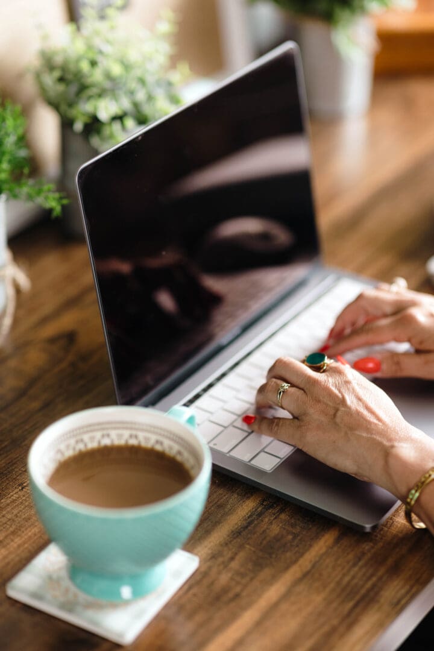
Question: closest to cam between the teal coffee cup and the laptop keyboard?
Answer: the teal coffee cup

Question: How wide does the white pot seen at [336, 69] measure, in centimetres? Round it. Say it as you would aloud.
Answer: eleven centimetres

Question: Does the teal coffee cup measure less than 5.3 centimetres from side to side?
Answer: no

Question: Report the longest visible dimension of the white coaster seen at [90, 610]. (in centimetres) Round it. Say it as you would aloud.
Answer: ten centimetres

